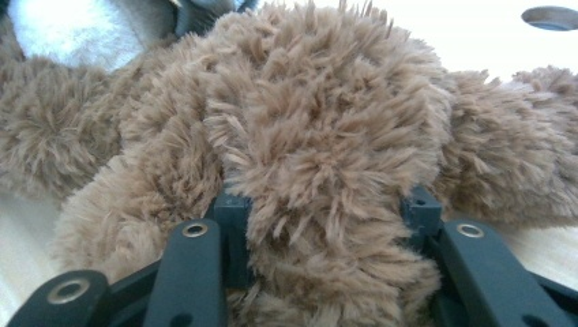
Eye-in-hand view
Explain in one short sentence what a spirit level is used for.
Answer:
A spirit level is used to check whether a surface is perfectly horizontal or vertical.
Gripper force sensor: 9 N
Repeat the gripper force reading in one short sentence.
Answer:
The gripper force sensor reads 9 N.
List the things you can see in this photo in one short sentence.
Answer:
I can see a fluffy brown soft toy, dark gripper fingers, something grey and furry in the top left, and a pale surface with a hole in it.
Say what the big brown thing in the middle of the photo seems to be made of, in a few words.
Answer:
Fluffy brown plush fabric
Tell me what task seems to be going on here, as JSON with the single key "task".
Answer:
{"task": "grasping a brown soft toy with the gripper"}
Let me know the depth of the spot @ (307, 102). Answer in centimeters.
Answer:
7.9 cm
